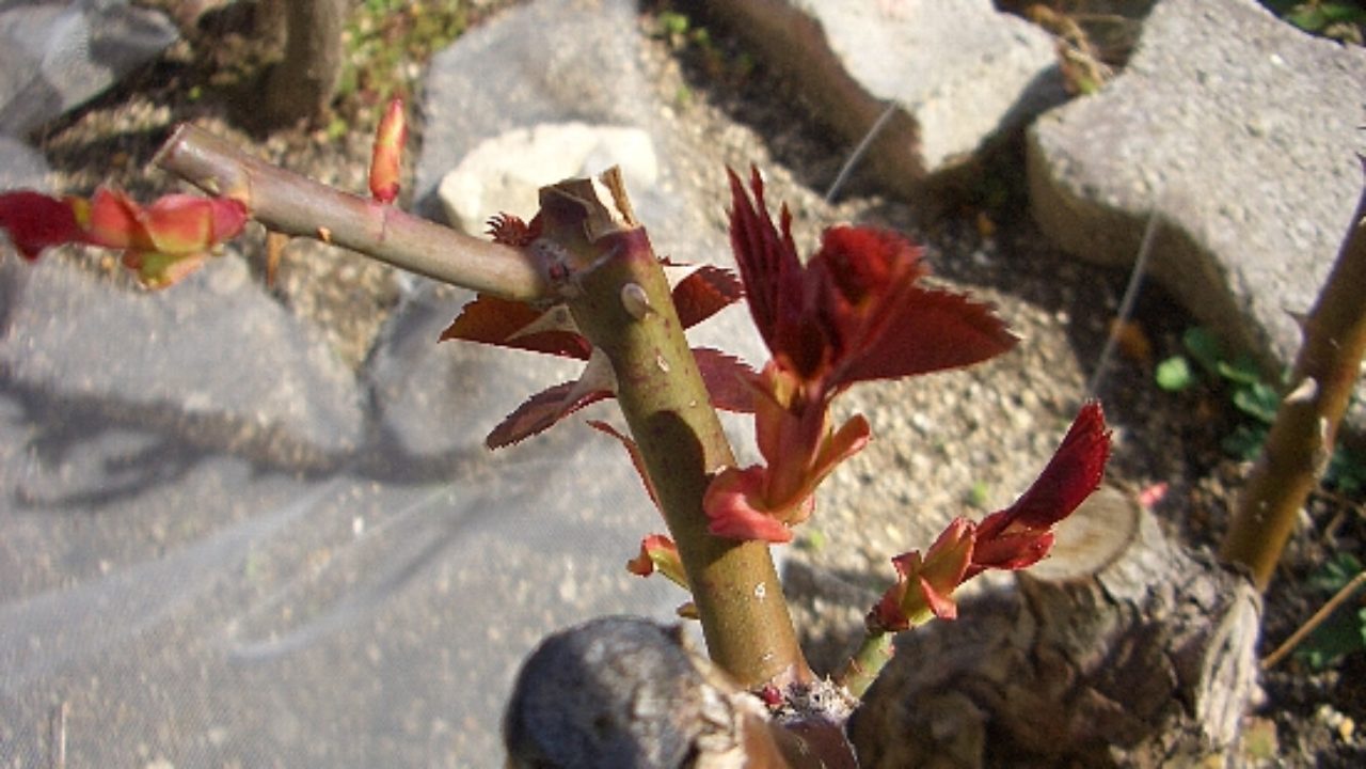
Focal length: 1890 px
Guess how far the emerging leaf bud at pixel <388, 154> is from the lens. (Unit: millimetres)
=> About 253 millimetres from the camera.
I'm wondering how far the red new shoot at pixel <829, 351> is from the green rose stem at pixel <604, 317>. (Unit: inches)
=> I get 1.3 inches.
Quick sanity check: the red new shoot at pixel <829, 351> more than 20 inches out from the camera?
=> no
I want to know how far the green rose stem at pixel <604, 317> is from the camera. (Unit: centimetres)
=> The green rose stem at pixel <604, 317> sits about 24.6 centimetres away.
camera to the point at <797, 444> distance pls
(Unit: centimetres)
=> That's 24.8 centimetres.
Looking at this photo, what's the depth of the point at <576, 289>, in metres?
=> The point at <576, 289> sits about 0.243 metres away.
